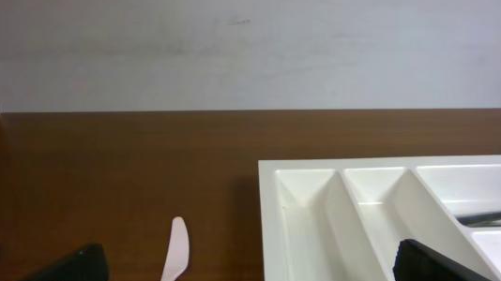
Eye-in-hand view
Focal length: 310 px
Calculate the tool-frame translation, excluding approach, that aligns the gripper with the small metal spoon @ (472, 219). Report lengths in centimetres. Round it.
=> Right: 25 cm, down: 15 cm
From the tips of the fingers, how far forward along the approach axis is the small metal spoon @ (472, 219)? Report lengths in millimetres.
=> 204 mm
